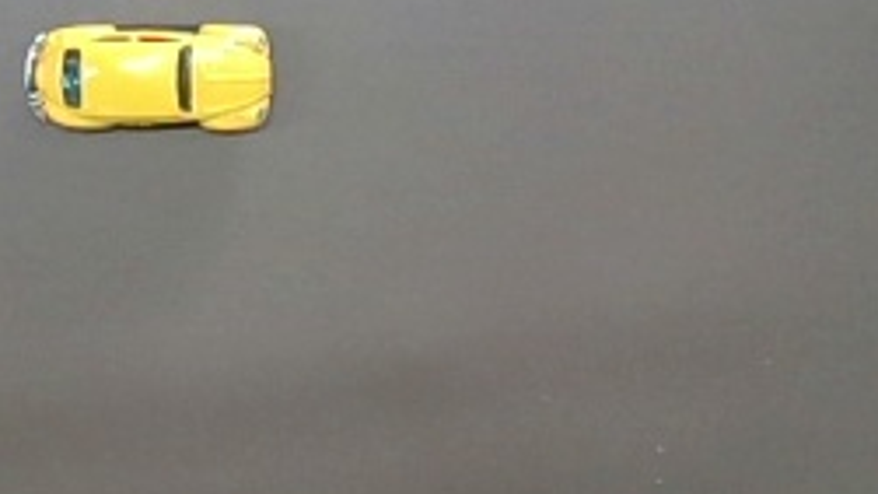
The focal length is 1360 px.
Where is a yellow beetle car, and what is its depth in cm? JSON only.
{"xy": [89, 75], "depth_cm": 59.3}
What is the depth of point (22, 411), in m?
0.646
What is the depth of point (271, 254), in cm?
63.8
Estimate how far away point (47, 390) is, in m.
0.644
